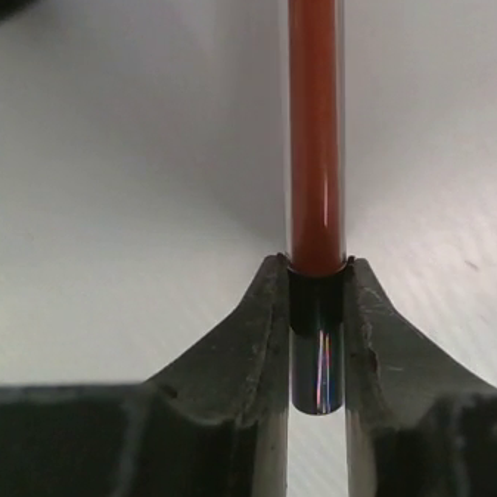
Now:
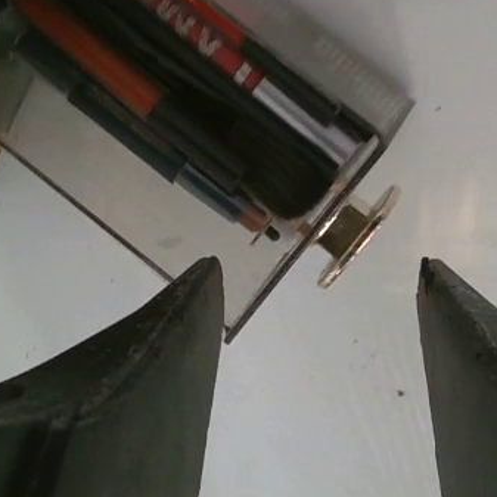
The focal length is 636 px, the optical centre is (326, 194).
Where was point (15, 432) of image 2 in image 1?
on the gripper
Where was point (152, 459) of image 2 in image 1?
on the gripper
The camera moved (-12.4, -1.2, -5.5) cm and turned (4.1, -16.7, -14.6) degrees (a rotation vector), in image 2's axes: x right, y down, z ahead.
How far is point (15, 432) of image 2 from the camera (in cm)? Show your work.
Same point in image 1: it moves with the camera, so can't triangulate
Estimated depth ≈ 4.9 cm
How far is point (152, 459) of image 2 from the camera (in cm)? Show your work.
Same point in image 1: it moves with the camera, so can't triangulate
Estimated depth ≈ 8.5 cm
